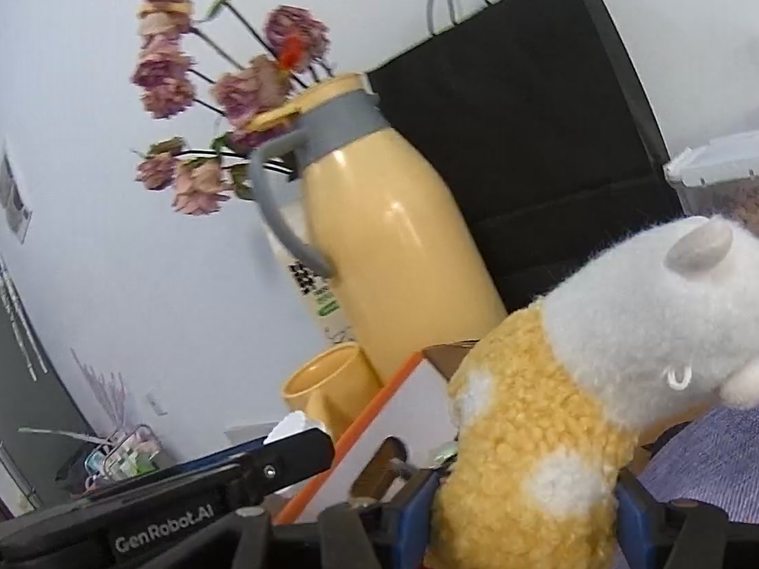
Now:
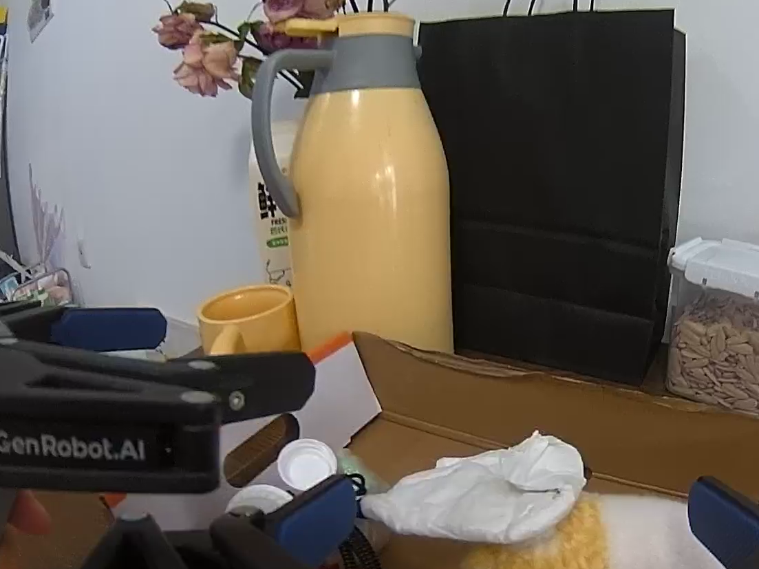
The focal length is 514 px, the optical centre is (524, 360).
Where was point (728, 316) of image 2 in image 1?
[741, 205]
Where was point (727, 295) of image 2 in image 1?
[731, 186]
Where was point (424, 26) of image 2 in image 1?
[370, 74]
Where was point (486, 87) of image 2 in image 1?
[447, 101]
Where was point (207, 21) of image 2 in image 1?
[180, 153]
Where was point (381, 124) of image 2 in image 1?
[372, 169]
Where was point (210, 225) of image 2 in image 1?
[262, 326]
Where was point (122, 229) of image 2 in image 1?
[182, 365]
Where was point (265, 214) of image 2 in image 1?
[307, 289]
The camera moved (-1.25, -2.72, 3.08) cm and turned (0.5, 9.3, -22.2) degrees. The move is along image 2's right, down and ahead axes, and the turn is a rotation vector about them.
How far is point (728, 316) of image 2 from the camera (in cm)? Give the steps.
Match in image 1: (741, 205)
Lens distortion: too large to triangulate
Depth ≈ 38.3 cm
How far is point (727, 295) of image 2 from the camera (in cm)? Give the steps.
Match in image 1: (731, 186)
Lens distortion: too large to triangulate
Depth ≈ 37.7 cm
